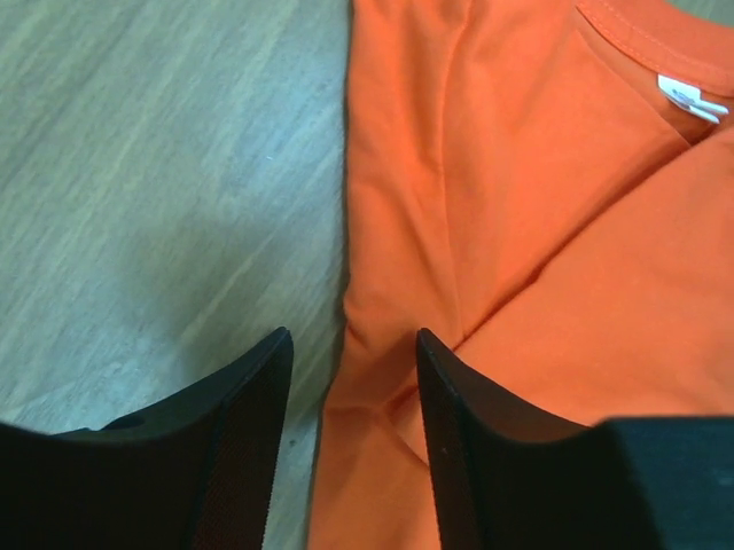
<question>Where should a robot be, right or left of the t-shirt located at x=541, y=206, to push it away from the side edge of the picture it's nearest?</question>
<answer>right</answer>
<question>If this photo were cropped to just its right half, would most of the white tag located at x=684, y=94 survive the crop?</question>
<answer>yes</answer>
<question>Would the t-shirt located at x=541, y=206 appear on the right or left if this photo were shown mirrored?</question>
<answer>left</answer>
